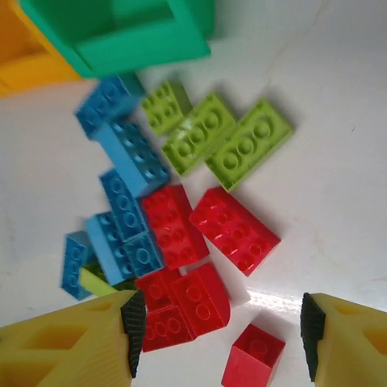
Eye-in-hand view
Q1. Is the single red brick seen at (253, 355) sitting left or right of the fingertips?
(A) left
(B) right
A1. B

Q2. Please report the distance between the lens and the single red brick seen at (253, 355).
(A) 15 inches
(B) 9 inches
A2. B

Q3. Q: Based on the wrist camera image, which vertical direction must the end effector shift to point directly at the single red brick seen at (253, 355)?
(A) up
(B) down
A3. B

